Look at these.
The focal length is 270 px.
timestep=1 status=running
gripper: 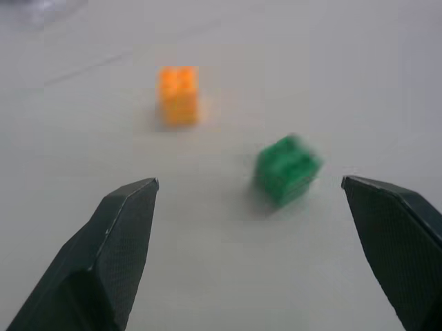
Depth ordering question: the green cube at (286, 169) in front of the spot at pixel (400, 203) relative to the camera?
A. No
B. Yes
A.
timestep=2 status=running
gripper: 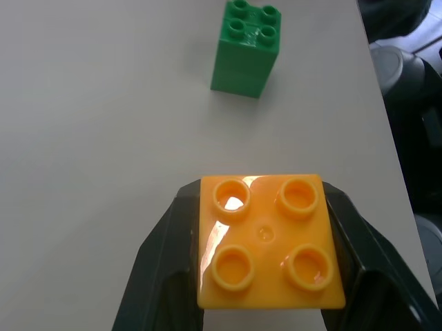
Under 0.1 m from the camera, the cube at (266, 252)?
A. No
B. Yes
B.
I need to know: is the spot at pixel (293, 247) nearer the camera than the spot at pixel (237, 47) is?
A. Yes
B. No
A.
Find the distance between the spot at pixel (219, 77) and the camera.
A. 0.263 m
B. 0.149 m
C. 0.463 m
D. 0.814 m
B.
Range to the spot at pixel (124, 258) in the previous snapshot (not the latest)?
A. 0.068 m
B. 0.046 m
A.
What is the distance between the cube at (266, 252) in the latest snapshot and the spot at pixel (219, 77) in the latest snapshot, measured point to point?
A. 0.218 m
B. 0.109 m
B.
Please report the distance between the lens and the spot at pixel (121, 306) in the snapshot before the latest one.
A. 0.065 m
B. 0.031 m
A.
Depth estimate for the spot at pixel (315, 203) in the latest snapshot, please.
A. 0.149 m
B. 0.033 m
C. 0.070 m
C.
